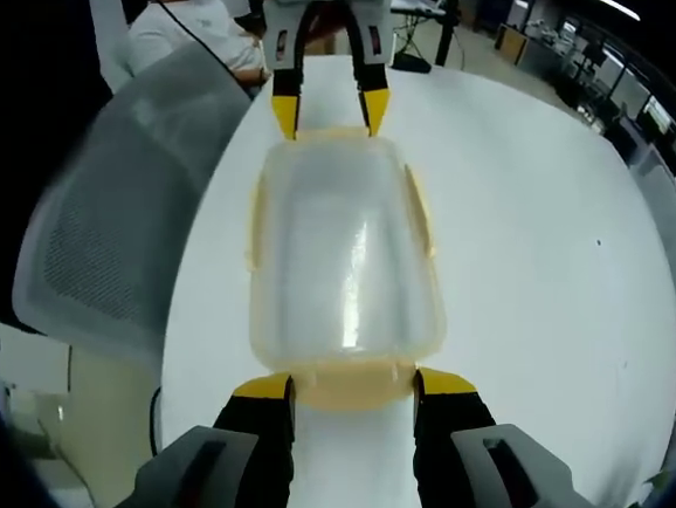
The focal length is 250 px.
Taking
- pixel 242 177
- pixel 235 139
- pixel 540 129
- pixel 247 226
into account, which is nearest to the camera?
pixel 247 226

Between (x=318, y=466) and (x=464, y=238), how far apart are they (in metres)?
0.263

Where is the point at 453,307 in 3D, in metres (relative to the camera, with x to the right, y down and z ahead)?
(0.106, 0.049, 0.207)

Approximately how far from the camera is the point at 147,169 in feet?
0.700

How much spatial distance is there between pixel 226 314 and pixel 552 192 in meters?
0.471

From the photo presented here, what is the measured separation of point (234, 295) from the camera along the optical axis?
8.53 inches

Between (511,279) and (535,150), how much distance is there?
11.68 inches

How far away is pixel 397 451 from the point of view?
15.5cm

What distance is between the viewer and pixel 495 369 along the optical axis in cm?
17.9

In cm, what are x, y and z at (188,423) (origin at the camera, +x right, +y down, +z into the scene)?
(-14.4, 15.9, 16.2)

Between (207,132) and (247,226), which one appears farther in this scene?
(207,132)

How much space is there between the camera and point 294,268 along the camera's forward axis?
0.679 feet

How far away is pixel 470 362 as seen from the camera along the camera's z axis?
18.5cm

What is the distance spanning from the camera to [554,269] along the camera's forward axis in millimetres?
219

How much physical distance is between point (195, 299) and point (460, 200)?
30.6 centimetres

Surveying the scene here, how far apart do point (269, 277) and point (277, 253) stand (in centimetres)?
2.3

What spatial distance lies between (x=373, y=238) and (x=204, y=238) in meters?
0.181

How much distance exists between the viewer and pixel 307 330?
0.185 m

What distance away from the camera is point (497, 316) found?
0.659 ft

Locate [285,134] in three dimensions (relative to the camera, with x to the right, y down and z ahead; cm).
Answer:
(-4.5, -10.1, 18.8)

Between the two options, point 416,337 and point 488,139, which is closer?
point 416,337

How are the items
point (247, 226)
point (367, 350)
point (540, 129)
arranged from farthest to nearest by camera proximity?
point (540, 129) → point (247, 226) → point (367, 350)
